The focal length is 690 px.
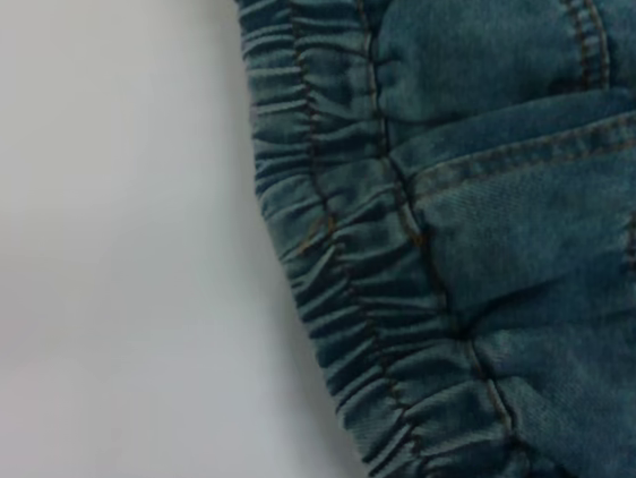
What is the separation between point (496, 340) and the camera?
202 millimetres

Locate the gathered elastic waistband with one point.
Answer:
(338, 286)

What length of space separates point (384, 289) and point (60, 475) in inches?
4.46

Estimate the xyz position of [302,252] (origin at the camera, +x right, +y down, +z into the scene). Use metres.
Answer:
(-0.005, 0.004, 0.213)

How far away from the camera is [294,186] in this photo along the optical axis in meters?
0.217

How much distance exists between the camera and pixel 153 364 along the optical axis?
0.713 ft

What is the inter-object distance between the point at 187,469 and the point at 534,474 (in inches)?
4.00

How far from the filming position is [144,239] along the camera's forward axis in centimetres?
22.6

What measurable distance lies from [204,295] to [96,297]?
0.114 feet

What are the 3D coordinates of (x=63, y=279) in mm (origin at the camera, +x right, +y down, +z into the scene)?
(-82, 13, 225)

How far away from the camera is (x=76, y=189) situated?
0.759 ft

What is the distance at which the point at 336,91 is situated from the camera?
8.80 inches

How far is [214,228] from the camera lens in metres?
0.225

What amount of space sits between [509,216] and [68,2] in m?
0.170

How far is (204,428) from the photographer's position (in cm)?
21.2
